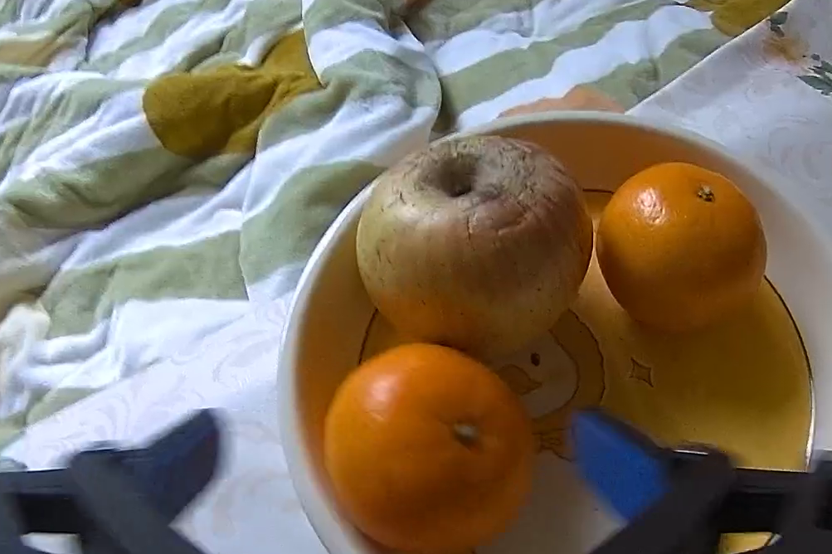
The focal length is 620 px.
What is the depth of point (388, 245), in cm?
17.0
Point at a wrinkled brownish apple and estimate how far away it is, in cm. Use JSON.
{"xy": [473, 243], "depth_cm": 16.0}
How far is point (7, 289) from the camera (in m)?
0.479
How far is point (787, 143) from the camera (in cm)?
24.8
